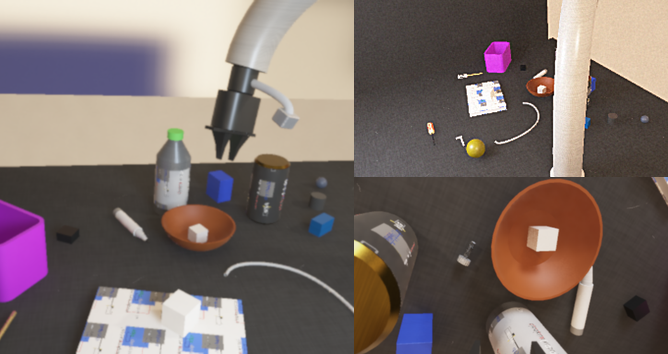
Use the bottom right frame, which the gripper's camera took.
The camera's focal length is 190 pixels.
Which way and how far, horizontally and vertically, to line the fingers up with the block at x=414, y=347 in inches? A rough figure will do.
left: 3 in, then down: 2 in
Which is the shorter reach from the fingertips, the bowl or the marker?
the bowl
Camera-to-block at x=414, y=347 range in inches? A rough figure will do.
7 in
